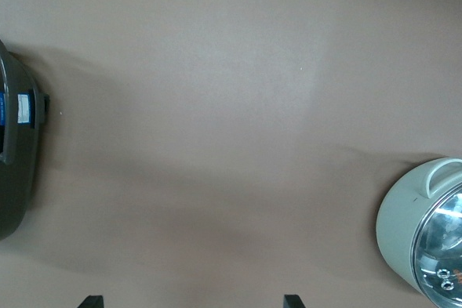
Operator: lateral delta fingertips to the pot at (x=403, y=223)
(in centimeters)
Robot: Right 31.4 cm.
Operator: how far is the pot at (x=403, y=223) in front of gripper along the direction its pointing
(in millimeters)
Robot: ~319 mm.
